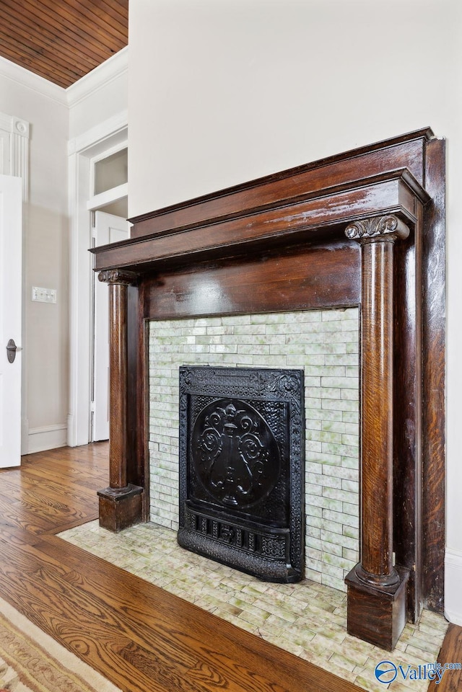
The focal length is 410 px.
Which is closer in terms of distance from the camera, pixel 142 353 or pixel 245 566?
pixel 245 566

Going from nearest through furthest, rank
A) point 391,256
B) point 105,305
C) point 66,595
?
point 391,256 < point 66,595 < point 105,305

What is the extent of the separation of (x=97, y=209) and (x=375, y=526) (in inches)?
143

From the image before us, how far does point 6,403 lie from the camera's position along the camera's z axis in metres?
3.09

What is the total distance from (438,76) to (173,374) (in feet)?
5.15

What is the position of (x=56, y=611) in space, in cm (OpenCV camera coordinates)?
(-58, 89, 138)

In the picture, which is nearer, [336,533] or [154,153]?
[336,533]

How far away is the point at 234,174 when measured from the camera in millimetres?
1892

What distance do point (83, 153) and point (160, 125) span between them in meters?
1.89

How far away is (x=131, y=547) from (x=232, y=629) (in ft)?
2.31

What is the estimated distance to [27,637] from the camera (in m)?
1.26

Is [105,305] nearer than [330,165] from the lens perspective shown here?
No

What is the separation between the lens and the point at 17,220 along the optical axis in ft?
10.2

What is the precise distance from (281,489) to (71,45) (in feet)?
11.5

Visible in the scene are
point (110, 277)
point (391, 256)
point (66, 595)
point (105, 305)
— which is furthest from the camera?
point (105, 305)

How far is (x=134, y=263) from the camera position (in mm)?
1895

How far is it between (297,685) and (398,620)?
1.23 ft

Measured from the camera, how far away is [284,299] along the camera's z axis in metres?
1.59

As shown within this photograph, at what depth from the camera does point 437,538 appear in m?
1.36

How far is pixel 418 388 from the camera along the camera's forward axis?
1.35m

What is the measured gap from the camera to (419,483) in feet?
4.44

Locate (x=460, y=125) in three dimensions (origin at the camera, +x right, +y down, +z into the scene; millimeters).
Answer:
(739, -709, 1326)

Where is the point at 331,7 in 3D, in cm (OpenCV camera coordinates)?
(39, -130, 158)
